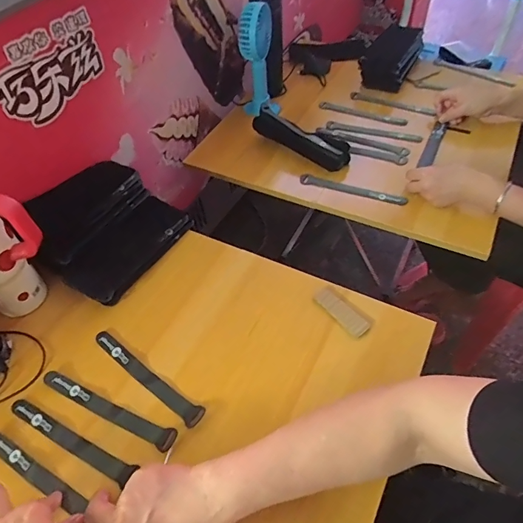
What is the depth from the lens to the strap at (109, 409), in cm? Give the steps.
Edge pixels: (49, 371), (173, 443)
Real span parallel to the image plane ~ 17.3 cm
Apparent span = sqrt((173 - 49)**2 + (443 - 371)**2) = 143 px
Focal length ~ 410 px
Distance = focal length * real span / apparent span = 410 * 17.3 / 143 = 49.6 cm
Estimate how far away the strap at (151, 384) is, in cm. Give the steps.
Edge pixels: (96, 339), (199, 420)
Real span parallel to the image plane ~ 16.7 cm
Apparent span = sqrt((199 - 96)**2 + (420 - 339)**2) = 131 px
Distance = focal length * real span / apparent span = 410 * 16.7 / 131 = 52.3 cm
